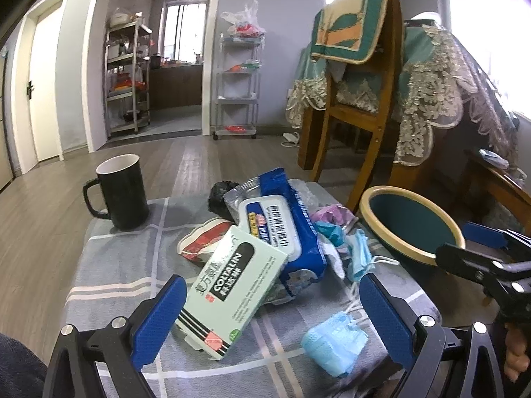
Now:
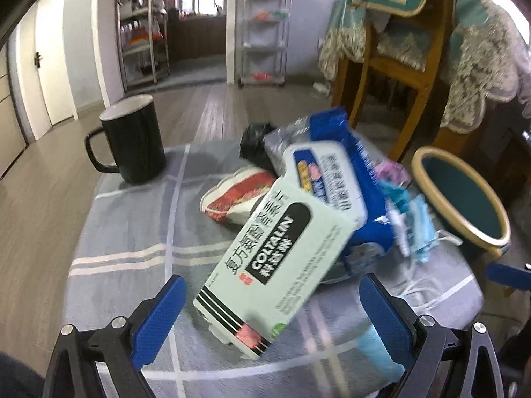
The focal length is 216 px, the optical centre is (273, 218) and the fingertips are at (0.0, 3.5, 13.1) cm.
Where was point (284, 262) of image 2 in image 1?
[236, 285]
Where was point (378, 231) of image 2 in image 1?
[312, 260]
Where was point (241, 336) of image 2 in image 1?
[208, 341]
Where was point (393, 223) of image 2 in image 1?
[326, 253]
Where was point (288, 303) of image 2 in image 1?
[240, 314]
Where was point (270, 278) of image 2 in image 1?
[227, 296]
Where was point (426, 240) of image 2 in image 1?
[363, 265]
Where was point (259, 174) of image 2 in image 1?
[223, 224]
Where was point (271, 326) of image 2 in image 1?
[229, 331]
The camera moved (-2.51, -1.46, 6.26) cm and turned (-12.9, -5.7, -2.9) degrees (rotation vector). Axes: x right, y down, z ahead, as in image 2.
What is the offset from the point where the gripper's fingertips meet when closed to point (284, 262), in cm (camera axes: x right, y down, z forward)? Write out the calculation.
Same point in image 1: (236, 285)
Lens distortion: small
Without the rotation = (236, 285) rotated by (12.9, 5.7, 2.9) degrees = (257, 233)
Disparity in y = 233 - 262 = -29 px
Pixels from centre = 233 - 218 = 15 px
Depth = (focal length * move down - pixels from centre * move ahead) / disparity = (216 * (-1.46) - 15 * 6.26) / (-29) = (-315.36 - 93.9) / (-29) = -409.26 / (-29) = 14.1 cm
Right of the camera = (x - centre x) * depth / focal length = (284 - 273) * 14.1 / 216 = 0.7 cm
Down from the camera = (y - centre y) * depth / focal length = (262 - 218) * 14.1 / 216 = 2.9 cm
Offset = (right, down, depth) - fingertips = (0.7, 2.9, 14.1) - (0.0, 3.5, 13.1) = (0.7, -0.6, 1.0) cm
Between the fingers? maybe
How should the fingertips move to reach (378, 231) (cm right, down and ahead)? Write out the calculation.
Same point in image 1: (312, 260)
Lens distortion: too large to triangulate
Estimated depth: about 16.3 cm
Right of the camera: about 8.7 cm
Down from the camera: about 1.0 cm
Offset = (right, down, depth) - fingertips = (8.7, 1.0, 16.3) - (0.0, 3.5, 13.1) = (8.7, -2.5, 3.2) cm
Between the fingers? no
